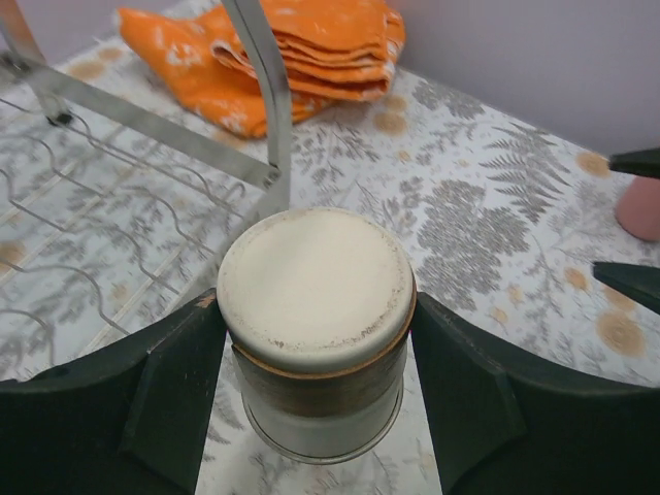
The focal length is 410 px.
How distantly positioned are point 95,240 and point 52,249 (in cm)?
3.3

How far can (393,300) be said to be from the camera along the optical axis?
125 millimetres

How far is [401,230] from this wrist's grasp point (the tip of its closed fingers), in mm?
242

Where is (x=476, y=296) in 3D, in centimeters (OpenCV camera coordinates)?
(13.2, 3.9, 34.5)

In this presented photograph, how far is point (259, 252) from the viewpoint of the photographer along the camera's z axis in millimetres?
138

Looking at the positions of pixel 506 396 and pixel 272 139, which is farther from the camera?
pixel 272 139

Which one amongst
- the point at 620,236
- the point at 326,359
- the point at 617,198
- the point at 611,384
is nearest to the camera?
the point at 611,384

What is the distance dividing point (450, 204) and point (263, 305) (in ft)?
1.051

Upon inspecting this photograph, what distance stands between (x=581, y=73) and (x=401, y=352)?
1.625 ft

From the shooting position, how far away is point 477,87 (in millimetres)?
538

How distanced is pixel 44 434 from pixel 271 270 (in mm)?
84

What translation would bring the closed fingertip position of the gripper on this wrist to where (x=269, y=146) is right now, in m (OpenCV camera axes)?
(-0.036, -0.092, 0.138)

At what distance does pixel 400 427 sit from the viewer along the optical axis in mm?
279

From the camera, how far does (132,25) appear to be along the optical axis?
0.422 metres

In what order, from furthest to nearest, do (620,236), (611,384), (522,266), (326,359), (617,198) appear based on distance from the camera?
(617,198) → (620,236) → (522,266) → (326,359) → (611,384)

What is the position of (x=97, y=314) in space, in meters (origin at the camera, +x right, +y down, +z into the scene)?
(-0.169, 0.047, 0.303)

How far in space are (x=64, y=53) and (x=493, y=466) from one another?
1.964 ft

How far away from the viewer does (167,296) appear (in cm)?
31.6

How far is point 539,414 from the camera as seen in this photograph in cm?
6.1

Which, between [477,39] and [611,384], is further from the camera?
[477,39]

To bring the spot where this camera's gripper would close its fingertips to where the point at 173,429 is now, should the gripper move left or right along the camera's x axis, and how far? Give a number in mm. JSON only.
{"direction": "left", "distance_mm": 34}

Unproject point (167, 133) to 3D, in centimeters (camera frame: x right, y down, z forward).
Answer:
(-12.7, -9.7, 33.0)

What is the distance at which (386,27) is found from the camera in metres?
0.467

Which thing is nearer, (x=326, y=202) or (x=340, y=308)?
(x=340, y=308)

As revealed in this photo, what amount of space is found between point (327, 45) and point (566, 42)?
274 mm

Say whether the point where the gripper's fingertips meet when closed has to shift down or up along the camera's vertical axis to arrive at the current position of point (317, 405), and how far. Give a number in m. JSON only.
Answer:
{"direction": "down", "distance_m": 0.030}

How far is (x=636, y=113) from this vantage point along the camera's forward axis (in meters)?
0.464
